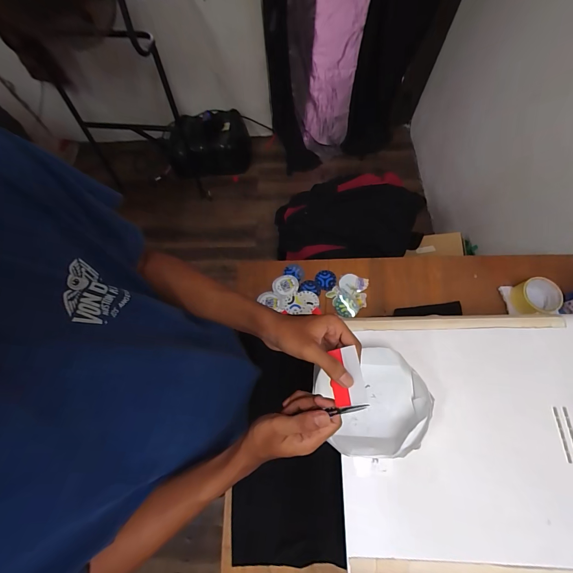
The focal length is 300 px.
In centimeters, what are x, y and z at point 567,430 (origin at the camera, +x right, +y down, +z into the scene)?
(46.3, 23.7, 48.6)

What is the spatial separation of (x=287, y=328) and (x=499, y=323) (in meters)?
0.432

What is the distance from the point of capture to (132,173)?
78.23 inches

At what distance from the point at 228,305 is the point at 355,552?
420 millimetres

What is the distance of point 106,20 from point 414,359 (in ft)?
5.498

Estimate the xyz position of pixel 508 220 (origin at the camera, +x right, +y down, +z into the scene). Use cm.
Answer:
(126.2, -37.5, 167.5)

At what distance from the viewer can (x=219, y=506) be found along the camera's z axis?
1237mm

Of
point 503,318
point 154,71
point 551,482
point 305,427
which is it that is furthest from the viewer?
point 154,71

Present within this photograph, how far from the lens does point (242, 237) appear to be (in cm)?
168.9

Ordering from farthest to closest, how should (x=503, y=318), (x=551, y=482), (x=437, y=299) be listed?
(x=437, y=299) → (x=503, y=318) → (x=551, y=482)

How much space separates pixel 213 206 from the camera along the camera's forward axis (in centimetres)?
184.3

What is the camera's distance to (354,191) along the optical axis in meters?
0.985

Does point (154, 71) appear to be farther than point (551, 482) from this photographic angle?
Yes

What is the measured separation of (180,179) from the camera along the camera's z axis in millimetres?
1915

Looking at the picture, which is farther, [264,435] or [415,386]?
[415,386]

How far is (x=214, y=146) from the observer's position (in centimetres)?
170.4

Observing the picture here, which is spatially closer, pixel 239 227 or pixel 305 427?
pixel 305 427

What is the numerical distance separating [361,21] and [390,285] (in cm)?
143.8

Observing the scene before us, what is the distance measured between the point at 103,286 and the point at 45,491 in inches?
6.84

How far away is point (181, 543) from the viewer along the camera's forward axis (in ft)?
3.981

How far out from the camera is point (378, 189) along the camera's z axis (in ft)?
3.294

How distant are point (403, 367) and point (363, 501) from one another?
22.2 centimetres

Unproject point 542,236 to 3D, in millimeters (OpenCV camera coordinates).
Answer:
(1378, -268, 1588)
